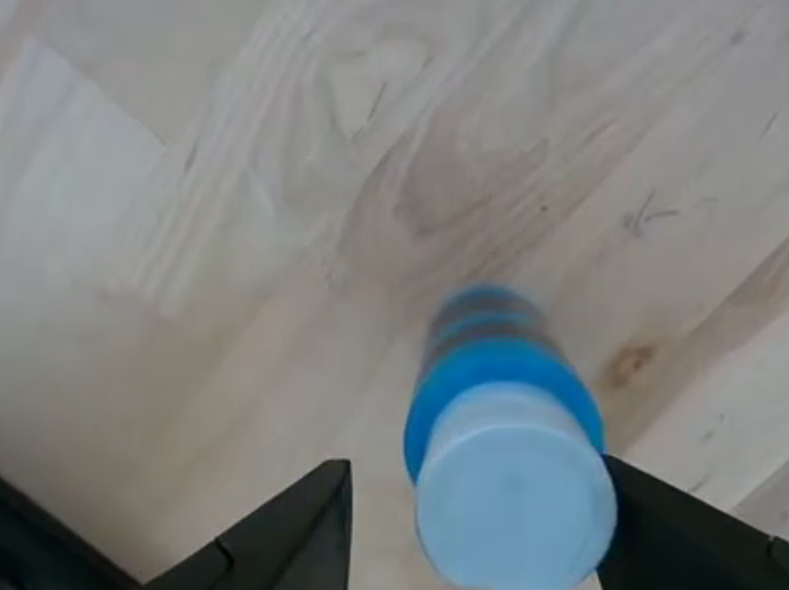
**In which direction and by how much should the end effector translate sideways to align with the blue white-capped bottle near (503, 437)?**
right: 0.1 inches

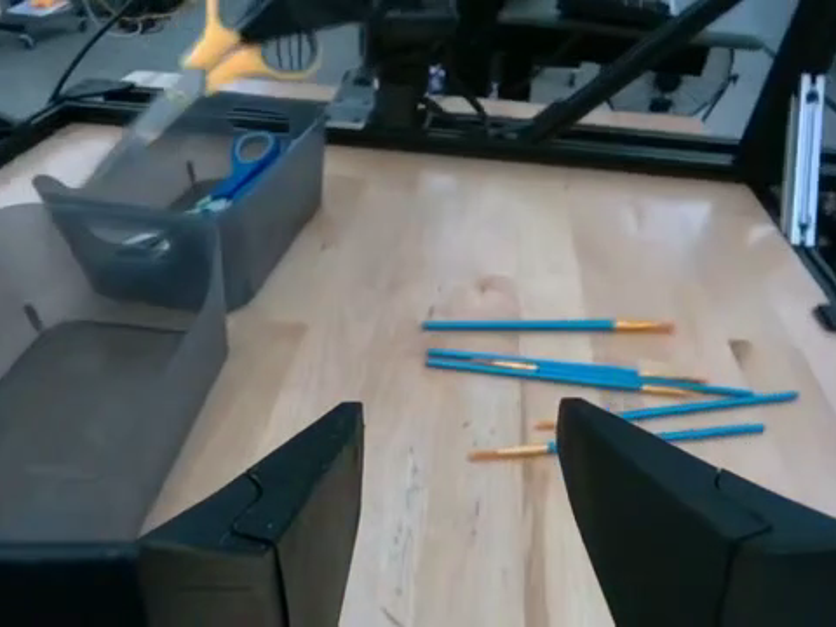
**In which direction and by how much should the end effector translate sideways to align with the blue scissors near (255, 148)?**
left: 5.3 inches

